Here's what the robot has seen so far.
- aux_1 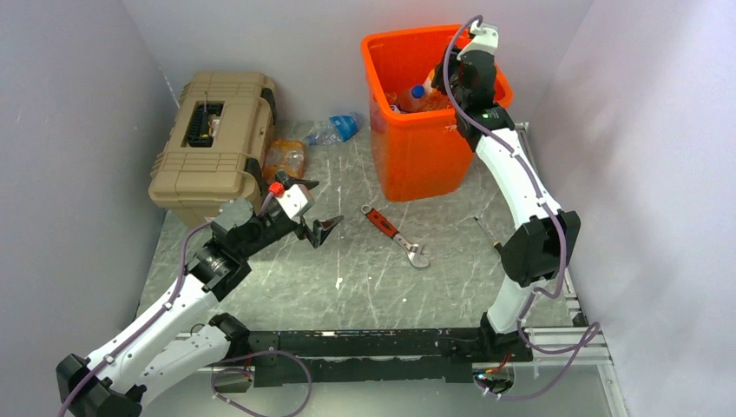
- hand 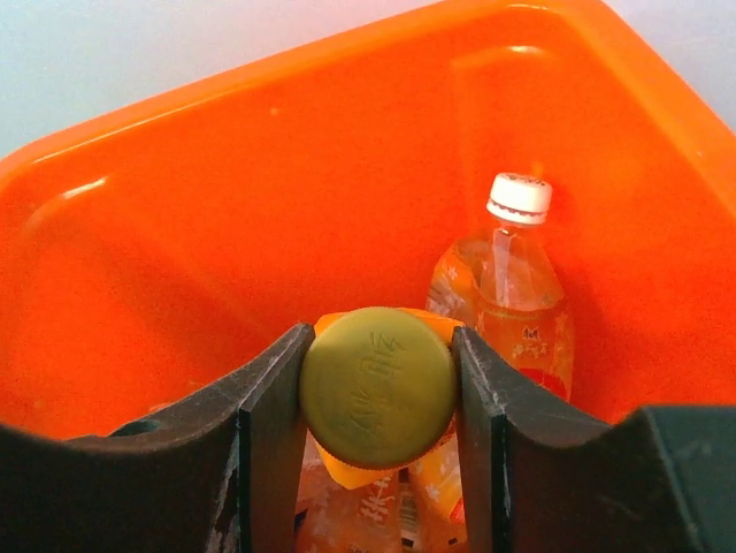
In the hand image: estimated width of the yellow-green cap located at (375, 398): 4 centimetres.
